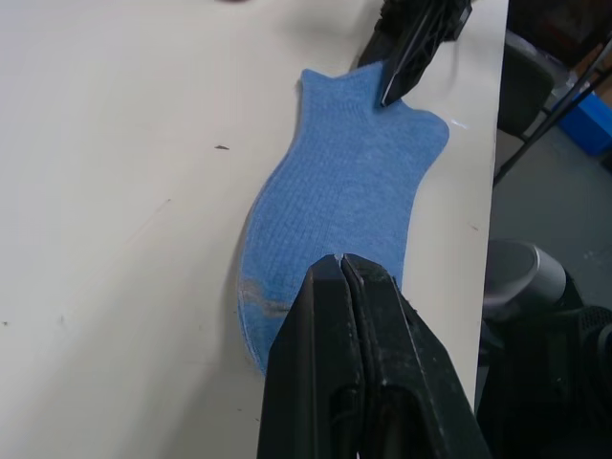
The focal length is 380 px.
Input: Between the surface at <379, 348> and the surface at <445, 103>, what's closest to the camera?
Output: surface at <379, 348>
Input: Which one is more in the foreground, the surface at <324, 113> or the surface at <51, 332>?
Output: surface at <51, 332>
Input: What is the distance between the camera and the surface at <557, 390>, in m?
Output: 0.311
